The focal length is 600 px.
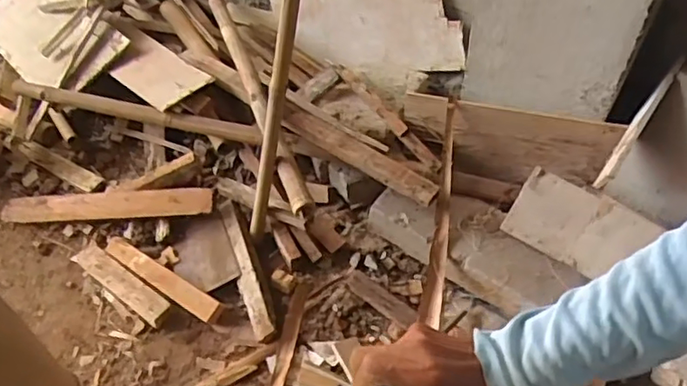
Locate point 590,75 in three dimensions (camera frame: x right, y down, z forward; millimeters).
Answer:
(543, -259, 1323)

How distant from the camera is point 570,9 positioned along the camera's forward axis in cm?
127.3

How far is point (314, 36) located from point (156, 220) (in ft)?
2.391

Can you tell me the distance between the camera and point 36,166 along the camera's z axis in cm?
176.2

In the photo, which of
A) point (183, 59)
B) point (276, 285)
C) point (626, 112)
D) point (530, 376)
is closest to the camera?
point (530, 376)

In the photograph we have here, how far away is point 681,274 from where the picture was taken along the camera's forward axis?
41.3cm

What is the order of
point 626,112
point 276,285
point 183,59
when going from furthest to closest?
point 183,59, point 276,285, point 626,112

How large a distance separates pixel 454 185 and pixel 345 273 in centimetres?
35.3

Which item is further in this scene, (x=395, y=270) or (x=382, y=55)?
(x=382, y=55)

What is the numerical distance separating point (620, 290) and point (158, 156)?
1.493 meters

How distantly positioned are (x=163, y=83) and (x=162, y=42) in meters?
0.303

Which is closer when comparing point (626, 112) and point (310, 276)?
point (626, 112)

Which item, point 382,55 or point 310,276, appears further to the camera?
point 382,55

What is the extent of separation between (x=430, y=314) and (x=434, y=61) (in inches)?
29.16

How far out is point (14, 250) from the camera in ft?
5.268

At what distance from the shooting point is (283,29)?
1197 millimetres

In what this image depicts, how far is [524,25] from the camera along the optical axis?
4.447 feet

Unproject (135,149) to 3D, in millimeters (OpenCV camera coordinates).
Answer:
(-633, -133, 1832)

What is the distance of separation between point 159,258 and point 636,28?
48.42 inches

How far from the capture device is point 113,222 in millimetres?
1609

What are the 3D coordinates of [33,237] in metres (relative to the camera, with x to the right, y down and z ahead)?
(-0.836, 0.121, 1.626)

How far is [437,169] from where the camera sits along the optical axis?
1505mm

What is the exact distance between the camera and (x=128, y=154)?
1.836 m
